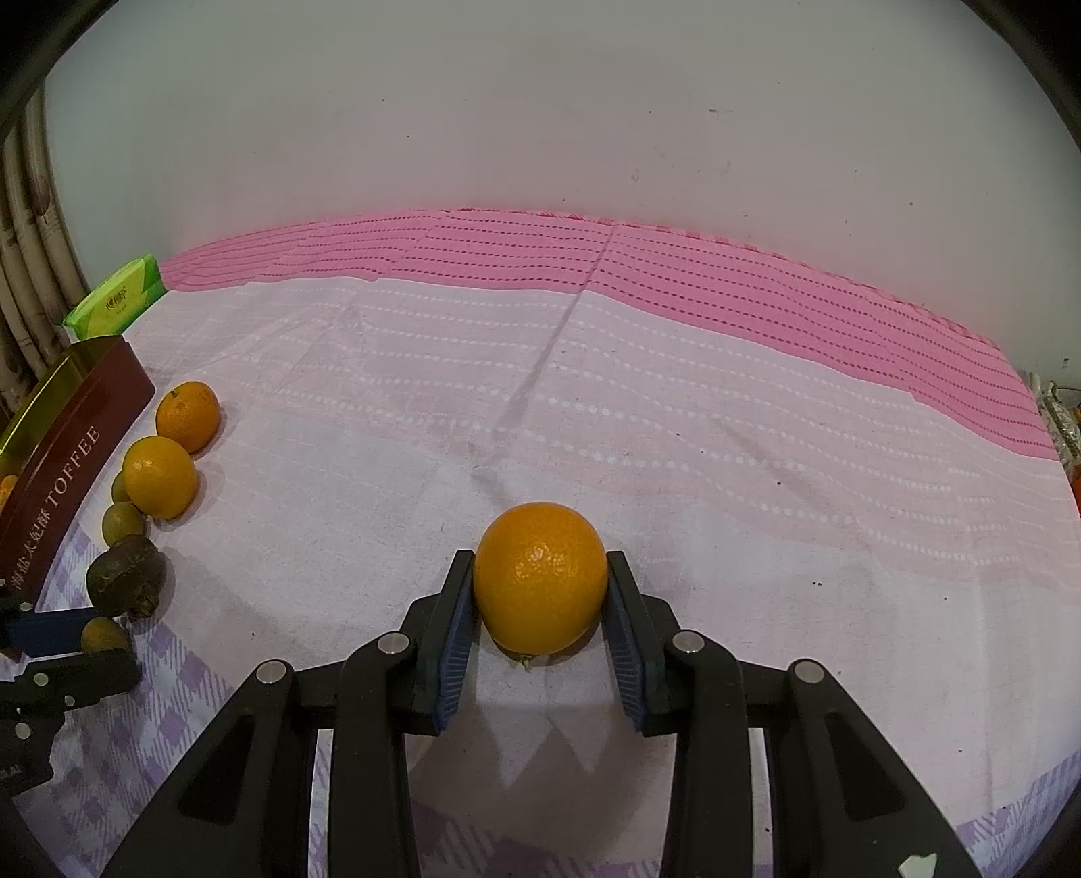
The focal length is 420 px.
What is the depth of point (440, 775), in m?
0.08
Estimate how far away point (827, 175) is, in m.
0.22
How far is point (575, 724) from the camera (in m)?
0.10
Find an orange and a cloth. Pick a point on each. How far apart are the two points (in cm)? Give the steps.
Orange: pixel (542, 565), depth ≈ 9.6 cm
Cloth: pixel (831, 473), depth ≈ 14.7 cm
Offset across the image ≈ 12.7 cm
Depth offset = 14.7 - 9.6 = 5.1 cm
Straight-line distance = sqrt(offset across the image^2 + depth offset^2) = sqrt(12.7^2 + 5.1^2) = 13.7 cm
